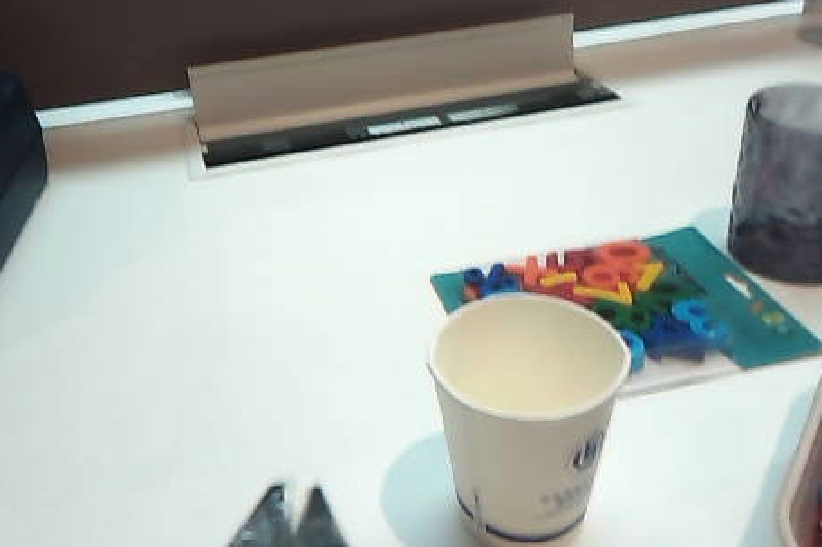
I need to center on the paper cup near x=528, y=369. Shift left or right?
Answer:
right
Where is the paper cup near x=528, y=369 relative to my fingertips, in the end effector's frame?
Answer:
right by 7.3 cm, down by 15.4 cm, forward by 20.3 cm
